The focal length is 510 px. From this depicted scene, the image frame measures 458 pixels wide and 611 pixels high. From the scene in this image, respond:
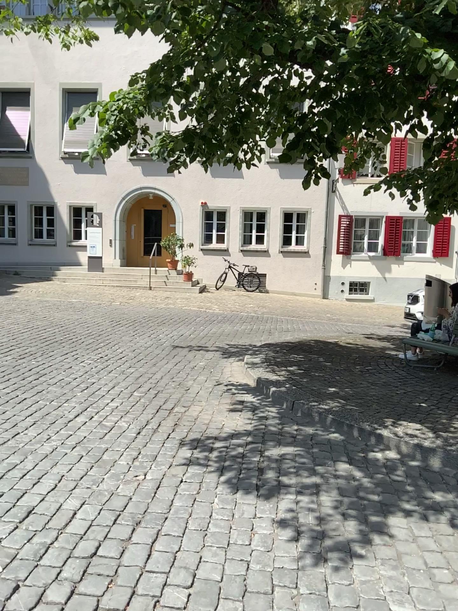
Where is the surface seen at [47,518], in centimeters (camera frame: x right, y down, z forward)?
(-97, 114, 272)

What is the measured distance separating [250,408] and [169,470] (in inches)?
56.6

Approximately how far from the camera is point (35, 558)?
7.82 ft

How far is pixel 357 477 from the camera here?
337 centimetres

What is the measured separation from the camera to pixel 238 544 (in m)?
2.57

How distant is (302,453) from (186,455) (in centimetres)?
86

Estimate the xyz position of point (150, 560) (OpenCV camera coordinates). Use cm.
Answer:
(-38, 121, 240)

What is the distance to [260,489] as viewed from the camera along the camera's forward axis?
3164mm

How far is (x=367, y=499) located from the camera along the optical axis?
3.09 meters

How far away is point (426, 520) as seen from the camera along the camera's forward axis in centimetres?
287

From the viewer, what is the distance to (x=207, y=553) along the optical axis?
8.13 feet

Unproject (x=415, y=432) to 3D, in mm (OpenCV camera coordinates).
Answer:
(1494, 1035, 4109)

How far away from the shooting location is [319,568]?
7.92 feet

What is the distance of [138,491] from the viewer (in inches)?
121
